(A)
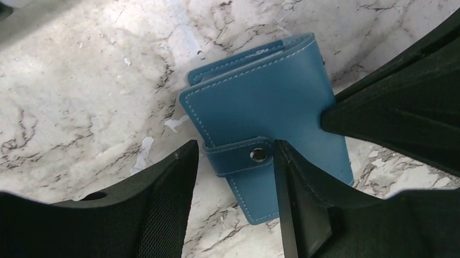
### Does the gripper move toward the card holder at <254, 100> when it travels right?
yep

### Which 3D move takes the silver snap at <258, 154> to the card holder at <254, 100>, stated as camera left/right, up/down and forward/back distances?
2 mm to the left, 30 mm up and 10 mm back

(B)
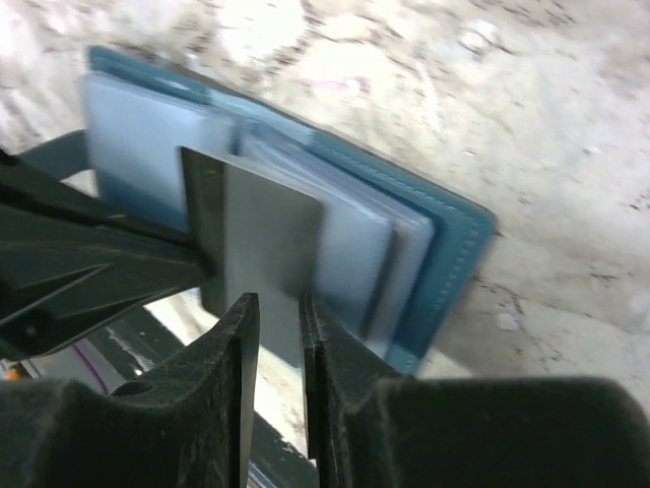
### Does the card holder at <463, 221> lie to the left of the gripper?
nope

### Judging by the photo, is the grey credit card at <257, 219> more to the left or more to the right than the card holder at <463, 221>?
left

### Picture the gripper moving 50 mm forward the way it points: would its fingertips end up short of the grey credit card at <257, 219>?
nope

